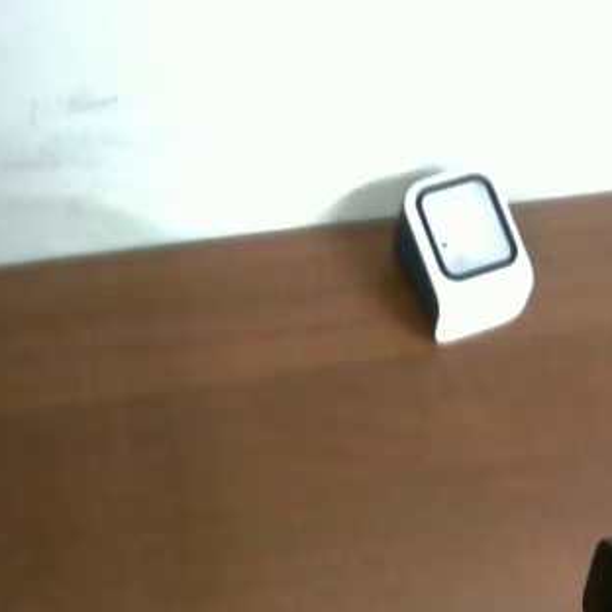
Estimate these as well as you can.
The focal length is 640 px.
### Considering the gripper fingers open to 60 mm, is the small box near 463,261 narrow enough to fit between them?
no

### Which direction must the small box near 463,261 be moved, horizontally, to be centred in the photograph?
left

